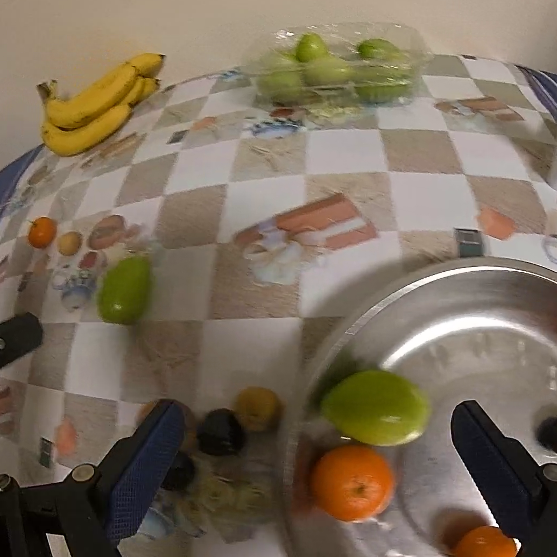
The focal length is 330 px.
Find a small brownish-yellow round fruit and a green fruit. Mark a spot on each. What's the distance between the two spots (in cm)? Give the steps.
Small brownish-yellow round fruit: pixel (258, 407), depth ≈ 16.9 cm
Green fruit: pixel (375, 407), depth ≈ 15.0 cm
Gap across the image ≈ 5.9 cm
Depth gap = 16.9 - 15.0 = 1.9 cm
Distance = √(gap across the image² + depth gap²) = √(5.9² + 1.9²) = 6.2 cm
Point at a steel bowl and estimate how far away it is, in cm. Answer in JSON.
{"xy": [512, 337], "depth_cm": 18.1}
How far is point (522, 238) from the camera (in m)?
0.208
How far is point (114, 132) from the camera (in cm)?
35.2
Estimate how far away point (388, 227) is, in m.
0.225
